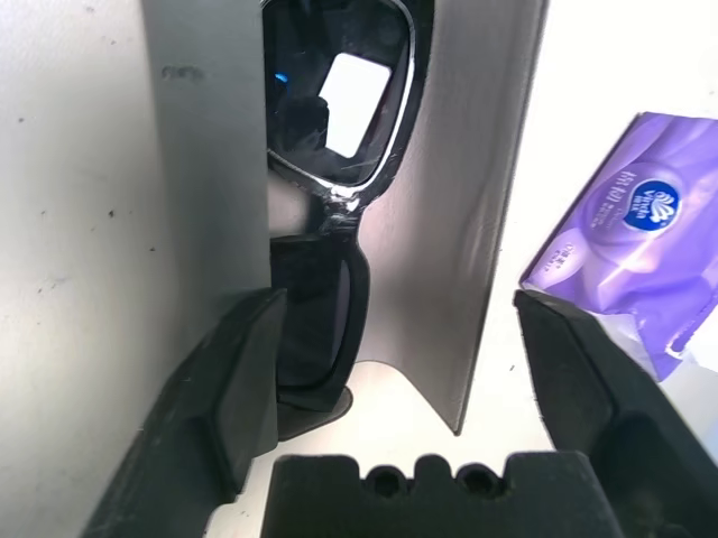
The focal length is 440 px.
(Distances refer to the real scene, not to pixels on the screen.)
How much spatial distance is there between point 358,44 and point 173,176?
6.7 cm

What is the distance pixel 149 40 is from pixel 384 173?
0.253 ft

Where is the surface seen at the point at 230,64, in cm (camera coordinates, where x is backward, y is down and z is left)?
(-9.5, -4.4, 2.6)

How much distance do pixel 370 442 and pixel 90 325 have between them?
14.6cm

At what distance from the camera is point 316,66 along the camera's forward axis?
0.128m

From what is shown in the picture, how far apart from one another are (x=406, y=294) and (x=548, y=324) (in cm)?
7.6

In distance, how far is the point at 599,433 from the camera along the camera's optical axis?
0.080 meters

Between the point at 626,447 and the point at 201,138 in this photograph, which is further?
the point at 201,138

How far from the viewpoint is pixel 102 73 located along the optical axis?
3.94 inches

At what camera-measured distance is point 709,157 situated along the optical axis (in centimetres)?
20.6

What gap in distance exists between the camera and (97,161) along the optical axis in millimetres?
106

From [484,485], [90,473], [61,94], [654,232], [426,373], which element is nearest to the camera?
[484,485]

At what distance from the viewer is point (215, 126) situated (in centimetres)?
10.0

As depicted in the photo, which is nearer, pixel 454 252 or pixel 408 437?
pixel 454 252

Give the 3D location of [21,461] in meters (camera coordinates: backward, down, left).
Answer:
(-0.124, 0.055, 0.093)

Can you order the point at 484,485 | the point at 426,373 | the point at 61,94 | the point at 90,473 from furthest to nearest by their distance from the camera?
the point at 426,373
the point at 90,473
the point at 61,94
the point at 484,485

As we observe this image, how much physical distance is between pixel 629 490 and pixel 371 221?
11.1 cm

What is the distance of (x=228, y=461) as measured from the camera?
8.1cm

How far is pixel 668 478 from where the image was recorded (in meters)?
0.068

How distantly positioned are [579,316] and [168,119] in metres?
0.107

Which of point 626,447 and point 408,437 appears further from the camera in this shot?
point 408,437

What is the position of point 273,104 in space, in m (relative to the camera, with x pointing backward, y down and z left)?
(-0.126, -0.047, 0.023)

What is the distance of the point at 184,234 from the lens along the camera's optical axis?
0.118 m
